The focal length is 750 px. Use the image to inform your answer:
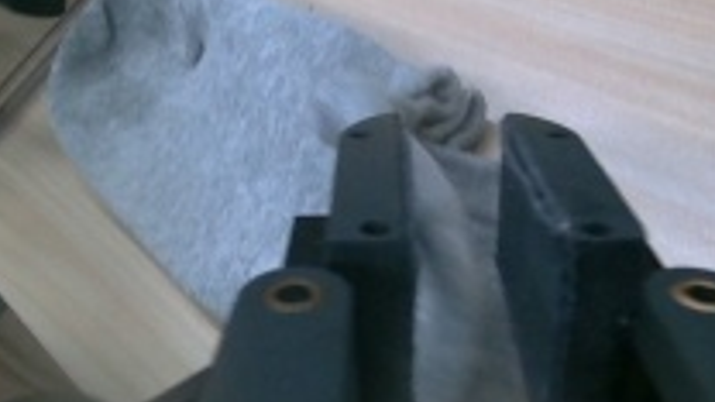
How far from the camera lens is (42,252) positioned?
0.227 metres

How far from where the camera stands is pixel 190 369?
0.183m

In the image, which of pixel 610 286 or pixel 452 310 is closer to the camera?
pixel 610 286

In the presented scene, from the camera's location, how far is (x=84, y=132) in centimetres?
22.4

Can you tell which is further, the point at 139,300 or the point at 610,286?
the point at 139,300

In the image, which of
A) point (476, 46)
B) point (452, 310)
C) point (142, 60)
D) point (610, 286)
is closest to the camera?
point (610, 286)

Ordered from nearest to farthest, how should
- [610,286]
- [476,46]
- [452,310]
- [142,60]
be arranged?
[610,286], [452,310], [476,46], [142,60]

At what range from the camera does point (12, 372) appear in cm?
33.5

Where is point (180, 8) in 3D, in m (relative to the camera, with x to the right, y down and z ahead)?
(-0.053, -0.058, 0.221)

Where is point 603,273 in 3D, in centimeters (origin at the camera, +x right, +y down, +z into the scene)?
(2.4, 0.7, 7.2)

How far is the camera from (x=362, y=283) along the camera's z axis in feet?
0.235

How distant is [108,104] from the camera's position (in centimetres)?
22.3

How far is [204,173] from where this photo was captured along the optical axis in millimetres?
195

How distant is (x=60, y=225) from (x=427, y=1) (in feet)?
0.422

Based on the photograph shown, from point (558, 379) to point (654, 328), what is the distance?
0.013 m

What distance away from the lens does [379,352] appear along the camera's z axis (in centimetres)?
7.2

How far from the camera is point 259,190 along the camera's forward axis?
0.605ft

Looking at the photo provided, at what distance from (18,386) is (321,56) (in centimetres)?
22.4

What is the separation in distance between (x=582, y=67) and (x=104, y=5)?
0.486 feet

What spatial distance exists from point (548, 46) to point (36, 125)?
178mm

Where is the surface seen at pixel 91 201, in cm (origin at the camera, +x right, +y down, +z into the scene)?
(-8.0, 0.0, 22.9)

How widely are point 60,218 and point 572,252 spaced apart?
0.638 ft
